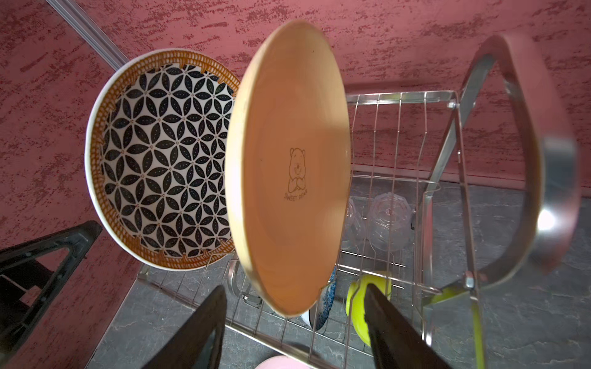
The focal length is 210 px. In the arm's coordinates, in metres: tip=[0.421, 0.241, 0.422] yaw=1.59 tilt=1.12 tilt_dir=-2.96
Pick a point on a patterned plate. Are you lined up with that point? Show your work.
Patterned plate: pixel (158, 122)
Spot straight below the gripper: (355, 328)
Error right in the picture ≈ -0.126 m
Error up in the picture ≈ 0.145 m
Picture right, in the arm's axes = (cos(yaw), sin(yaw)) = (cos(1.59), sin(1.59)) = (-0.019, 1.000)
Picture up, in the arm's axes = (-sin(yaw), cos(yaw)) = (-1.000, -0.019)
Move = error right × picture right + error up × picture up = -0.126 × (-0.019, 1.000) + 0.145 × (-1.000, -0.019) = (-0.143, -0.129) m
Target = tip + move = (0.421, 0.241) + (-0.143, -0.129) = (0.278, 0.112) m
Distance to move = √((-0.143)² + (-0.129)²) = 0.193 m
Lined up (within 0.02 m)? 0.193 ≥ 0.02, so no
